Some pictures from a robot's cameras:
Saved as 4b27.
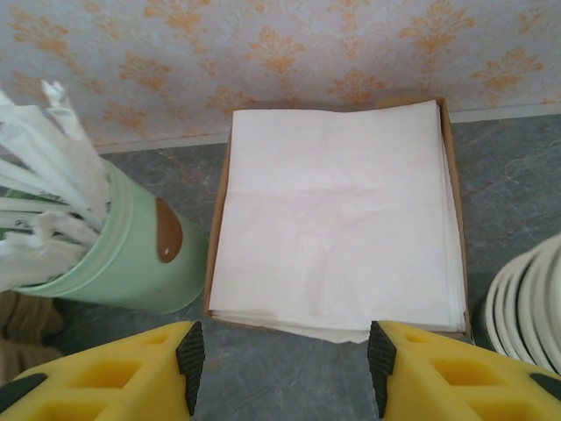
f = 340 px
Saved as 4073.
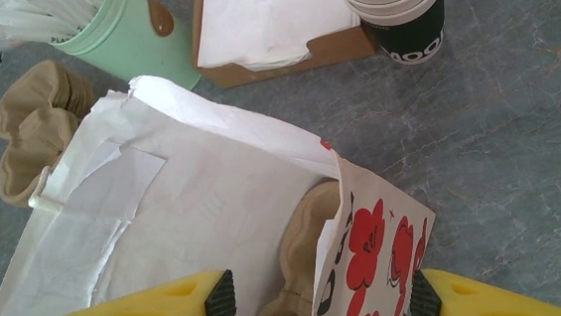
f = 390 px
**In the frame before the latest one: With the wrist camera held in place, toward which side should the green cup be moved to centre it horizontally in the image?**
Right

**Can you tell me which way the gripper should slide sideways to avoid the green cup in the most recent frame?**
Right

